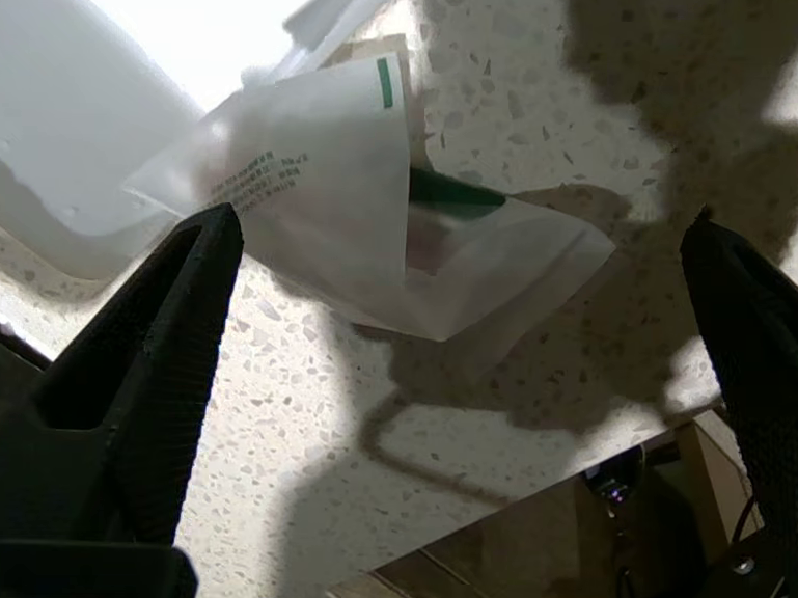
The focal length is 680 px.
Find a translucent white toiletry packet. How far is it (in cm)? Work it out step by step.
Pixel: (451, 256)
Edge pixels: (225, 102), (565, 300)
Apparent span = √((565 - 225)² + (300 - 102)²) = 393 px
Real span ≈ 9.1 cm
Distance = focal length × real span / apparent span = 680 × 9.1 / 393 = 15.7 cm
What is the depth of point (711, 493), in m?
1.224
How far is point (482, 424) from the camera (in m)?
0.191
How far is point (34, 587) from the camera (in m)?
0.065
